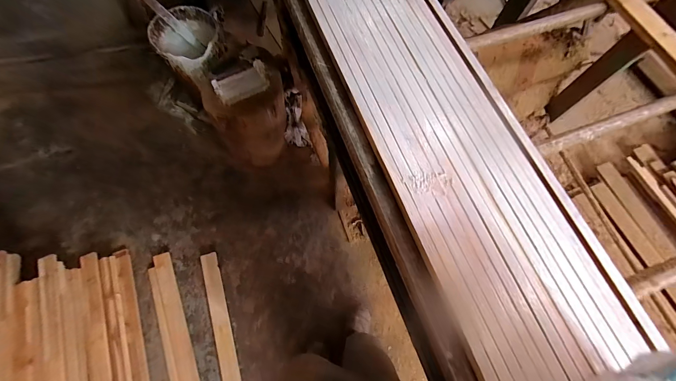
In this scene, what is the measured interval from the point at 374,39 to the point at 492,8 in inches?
76.97

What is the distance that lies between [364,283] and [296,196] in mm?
516

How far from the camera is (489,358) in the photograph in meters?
0.414

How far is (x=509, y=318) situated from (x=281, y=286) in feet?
3.273

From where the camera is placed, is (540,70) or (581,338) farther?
(540,70)

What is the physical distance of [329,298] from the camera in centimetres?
124.3

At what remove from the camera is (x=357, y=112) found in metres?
0.578

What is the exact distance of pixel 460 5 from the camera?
6.568 ft

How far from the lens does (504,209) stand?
0.488 m

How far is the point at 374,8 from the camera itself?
650 mm

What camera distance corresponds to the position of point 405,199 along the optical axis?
489mm

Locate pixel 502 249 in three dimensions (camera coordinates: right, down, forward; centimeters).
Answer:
(26.5, 9.4, 46.5)

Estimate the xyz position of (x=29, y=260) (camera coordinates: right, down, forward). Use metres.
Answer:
(-1.250, 0.284, 1.169)

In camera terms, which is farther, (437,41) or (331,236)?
(331,236)

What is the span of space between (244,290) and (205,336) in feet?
0.736

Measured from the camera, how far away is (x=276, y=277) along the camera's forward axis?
1278mm

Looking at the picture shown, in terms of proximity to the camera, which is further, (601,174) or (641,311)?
(601,174)

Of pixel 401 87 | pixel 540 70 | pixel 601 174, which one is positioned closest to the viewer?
pixel 401 87

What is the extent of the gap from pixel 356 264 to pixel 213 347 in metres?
0.672

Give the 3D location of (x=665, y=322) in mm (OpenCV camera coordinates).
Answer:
(1327, 534, 1170)

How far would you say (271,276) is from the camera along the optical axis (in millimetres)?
1281

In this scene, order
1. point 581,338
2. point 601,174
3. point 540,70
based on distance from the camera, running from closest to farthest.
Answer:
point 581,338 < point 540,70 < point 601,174

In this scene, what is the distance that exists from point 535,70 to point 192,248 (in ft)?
5.198
